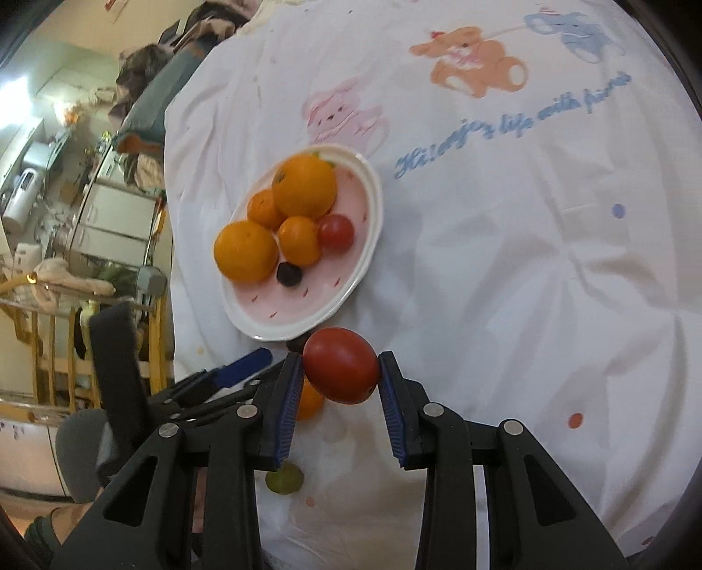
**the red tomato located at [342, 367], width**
Probably around 0.036 m.

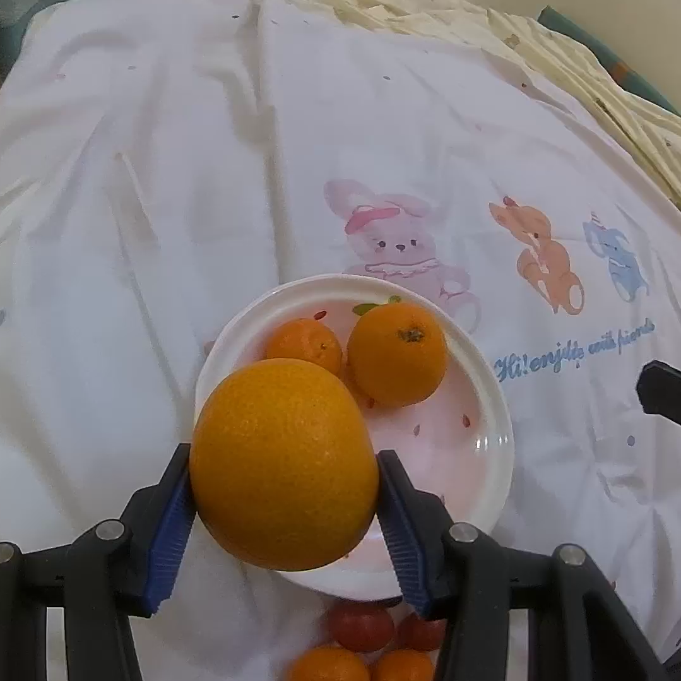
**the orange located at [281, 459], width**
Probably around 0.048 m.

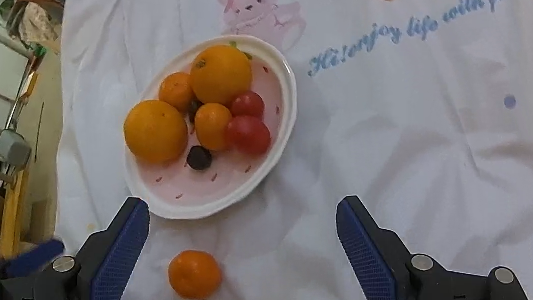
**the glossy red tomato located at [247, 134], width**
Probably around 0.038 m.

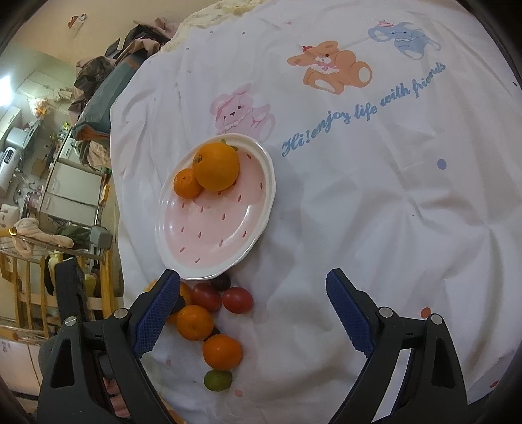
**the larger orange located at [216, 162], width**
Probably around 0.058 m.

